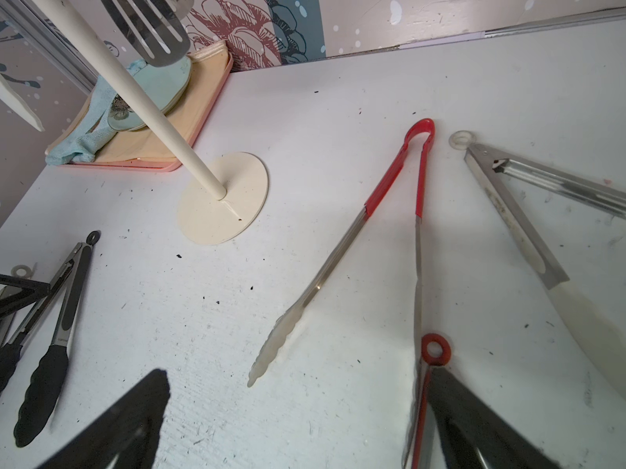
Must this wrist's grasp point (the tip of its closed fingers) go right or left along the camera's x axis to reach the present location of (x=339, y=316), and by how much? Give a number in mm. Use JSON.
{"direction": "right", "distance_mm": 30}

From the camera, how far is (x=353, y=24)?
16.45 inches

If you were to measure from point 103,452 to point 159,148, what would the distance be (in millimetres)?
457

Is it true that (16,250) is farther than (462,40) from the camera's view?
Yes

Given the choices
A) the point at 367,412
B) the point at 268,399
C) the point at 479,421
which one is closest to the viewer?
the point at 479,421

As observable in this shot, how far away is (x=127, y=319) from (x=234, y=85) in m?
0.39

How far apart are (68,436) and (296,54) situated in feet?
1.96

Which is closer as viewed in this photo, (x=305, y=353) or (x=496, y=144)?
(x=305, y=353)

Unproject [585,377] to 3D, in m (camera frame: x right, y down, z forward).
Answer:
(0.186, 0.092, 0.194)

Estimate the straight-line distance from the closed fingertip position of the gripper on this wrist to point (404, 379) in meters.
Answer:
0.16

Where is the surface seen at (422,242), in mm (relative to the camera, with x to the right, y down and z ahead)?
(104, 7, 261)

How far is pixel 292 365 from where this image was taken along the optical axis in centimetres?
24.5

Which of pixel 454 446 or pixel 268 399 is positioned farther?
pixel 268 399

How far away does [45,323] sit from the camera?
35.0 cm

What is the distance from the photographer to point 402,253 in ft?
0.86

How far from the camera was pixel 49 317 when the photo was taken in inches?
13.88

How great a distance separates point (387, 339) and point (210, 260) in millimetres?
218

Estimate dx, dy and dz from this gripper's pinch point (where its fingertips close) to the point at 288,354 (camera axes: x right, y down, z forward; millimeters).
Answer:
(-18, 57, 155)

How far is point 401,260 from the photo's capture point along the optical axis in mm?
259

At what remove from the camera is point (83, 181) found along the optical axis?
0.47 m

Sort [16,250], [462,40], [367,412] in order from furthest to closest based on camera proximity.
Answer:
[16,250], [462,40], [367,412]

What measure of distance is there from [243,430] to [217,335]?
0.09 m

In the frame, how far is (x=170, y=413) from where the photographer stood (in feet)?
0.84

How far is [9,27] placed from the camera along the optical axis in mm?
520

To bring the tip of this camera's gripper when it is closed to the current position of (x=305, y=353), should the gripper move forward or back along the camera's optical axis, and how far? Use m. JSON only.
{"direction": "forward", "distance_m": 0.151}

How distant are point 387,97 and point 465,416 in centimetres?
35.6

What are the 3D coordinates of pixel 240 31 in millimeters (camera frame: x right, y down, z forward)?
(-134, -345, 468)
